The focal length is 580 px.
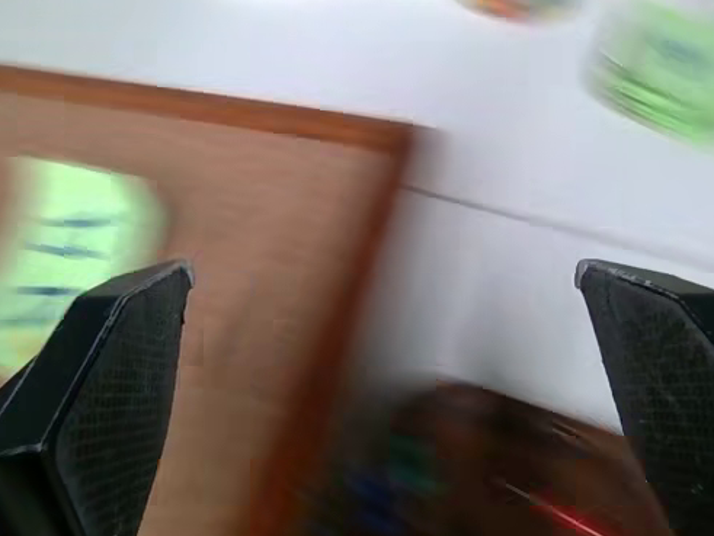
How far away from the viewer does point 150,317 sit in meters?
0.082

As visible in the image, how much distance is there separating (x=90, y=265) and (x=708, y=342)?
204 mm

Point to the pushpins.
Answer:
[381,500]

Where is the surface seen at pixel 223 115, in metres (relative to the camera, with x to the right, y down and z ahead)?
(-0.064, -0.073, 0.268)

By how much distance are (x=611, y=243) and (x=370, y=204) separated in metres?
0.088

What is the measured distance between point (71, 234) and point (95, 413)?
0.603ft

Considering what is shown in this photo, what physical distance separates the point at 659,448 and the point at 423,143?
18.2cm

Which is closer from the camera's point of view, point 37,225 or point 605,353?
point 605,353

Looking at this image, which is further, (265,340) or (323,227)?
(323,227)

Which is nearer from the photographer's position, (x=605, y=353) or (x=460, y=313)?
(x=605, y=353)

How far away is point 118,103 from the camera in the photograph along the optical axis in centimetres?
28.0

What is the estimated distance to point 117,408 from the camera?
69 millimetres

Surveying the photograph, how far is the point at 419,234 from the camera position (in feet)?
0.695

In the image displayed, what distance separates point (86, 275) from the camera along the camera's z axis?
21.1 centimetres

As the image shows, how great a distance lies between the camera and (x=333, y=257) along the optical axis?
0.686ft

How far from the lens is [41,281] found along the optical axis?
211 millimetres

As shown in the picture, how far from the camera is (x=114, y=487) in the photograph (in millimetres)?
68

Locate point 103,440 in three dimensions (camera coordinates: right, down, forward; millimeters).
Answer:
(-29, 20, 66)
